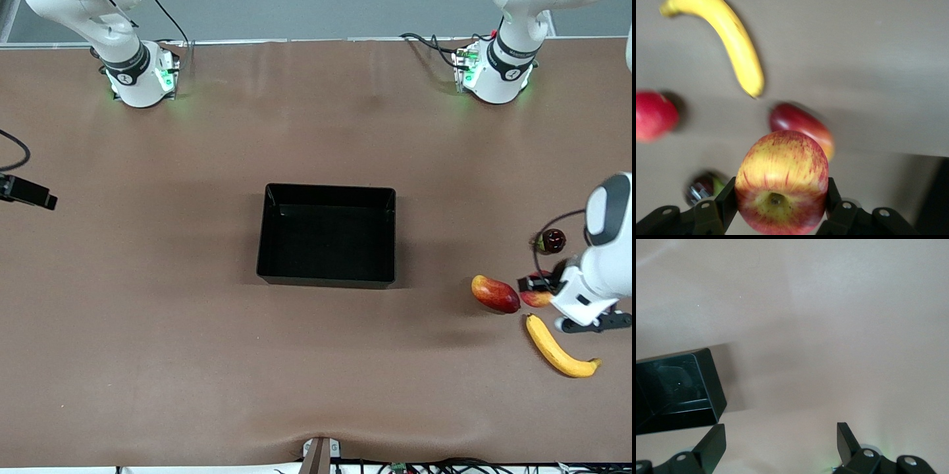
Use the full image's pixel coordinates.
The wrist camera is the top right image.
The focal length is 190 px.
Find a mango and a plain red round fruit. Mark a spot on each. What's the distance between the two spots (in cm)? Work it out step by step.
Mango: pixel (804, 127), depth ~ 27.8 cm
Plain red round fruit: pixel (653, 115), depth ~ 27.4 cm
Gap across the image ~ 22.1 cm
Depth gap = 27.8 - 27.4 = 0.4 cm
Straight-line distance = sqrt(gap across the image**2 + depth gap**2) = sqrt(22.1**2 + 0.4**2) = 22.1 cm
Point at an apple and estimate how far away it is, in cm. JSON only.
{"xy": [782, 181], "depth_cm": 11.6}
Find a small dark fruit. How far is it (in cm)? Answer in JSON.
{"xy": [701, 186], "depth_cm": 32.3}
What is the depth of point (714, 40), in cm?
29.7
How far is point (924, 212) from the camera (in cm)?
36.8
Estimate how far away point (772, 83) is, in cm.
31.4
